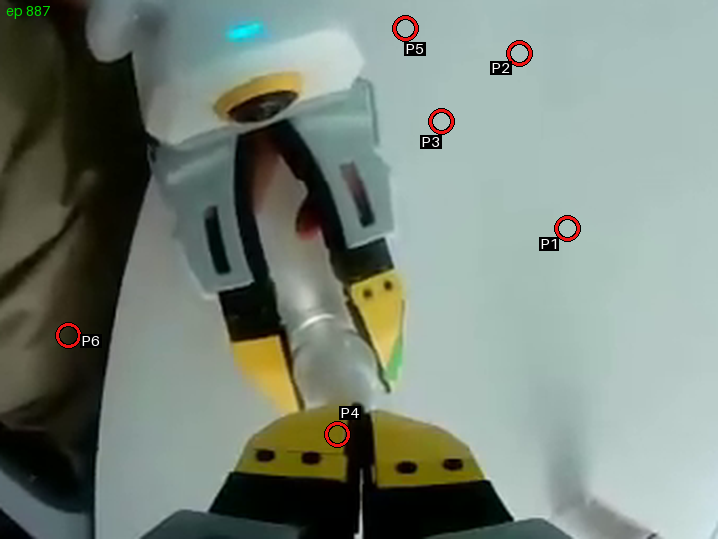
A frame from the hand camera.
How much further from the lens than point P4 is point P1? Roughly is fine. The gap is 6 inches.
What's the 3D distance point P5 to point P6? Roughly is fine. approx 11 inches
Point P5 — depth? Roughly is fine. Close to 9 inches.
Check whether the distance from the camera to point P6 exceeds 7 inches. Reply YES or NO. YES
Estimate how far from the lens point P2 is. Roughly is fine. Its depth is about 10 inches.
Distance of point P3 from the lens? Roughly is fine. Somewhere near 10 inches.
